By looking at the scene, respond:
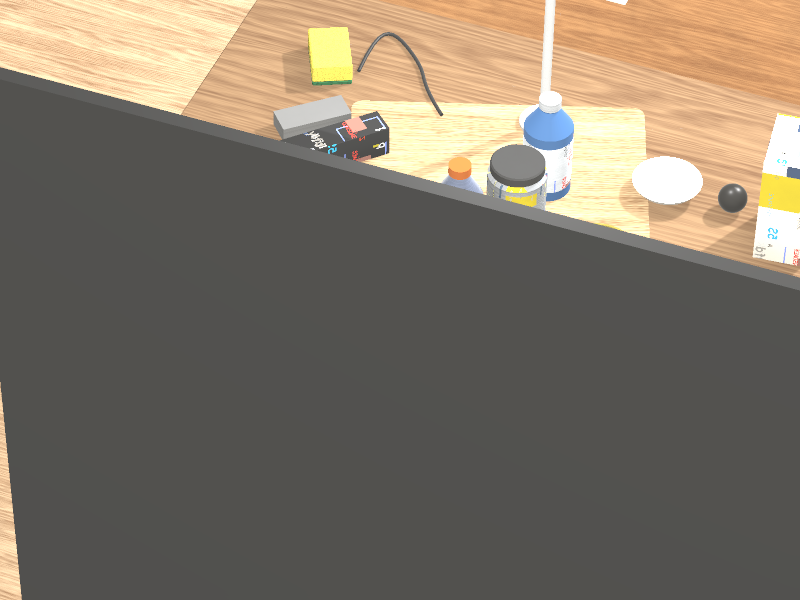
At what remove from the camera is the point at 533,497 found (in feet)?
13.239

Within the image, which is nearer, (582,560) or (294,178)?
(294,178)

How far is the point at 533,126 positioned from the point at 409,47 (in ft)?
1.176

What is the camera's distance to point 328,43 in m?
4.683

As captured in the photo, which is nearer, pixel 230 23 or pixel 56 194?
pixel 56 194

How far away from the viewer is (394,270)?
3865mm

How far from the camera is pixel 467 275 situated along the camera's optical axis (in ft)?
12.556

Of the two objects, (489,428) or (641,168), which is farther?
(641,168)

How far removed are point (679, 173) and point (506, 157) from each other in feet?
0.994

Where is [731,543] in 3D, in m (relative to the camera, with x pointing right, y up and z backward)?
(0.393, -0.289, -3.961)

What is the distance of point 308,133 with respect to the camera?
14.844 feet

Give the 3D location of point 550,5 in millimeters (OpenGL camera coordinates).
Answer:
(201, 394, -4465)

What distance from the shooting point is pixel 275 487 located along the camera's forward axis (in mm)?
4200

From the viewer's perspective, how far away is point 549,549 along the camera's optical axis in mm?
4087

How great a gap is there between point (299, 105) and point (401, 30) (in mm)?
242

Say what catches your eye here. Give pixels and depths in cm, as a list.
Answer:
- bottle (552,142): 442.8 cm

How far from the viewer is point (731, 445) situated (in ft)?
12.638

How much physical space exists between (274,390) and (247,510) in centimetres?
23.5
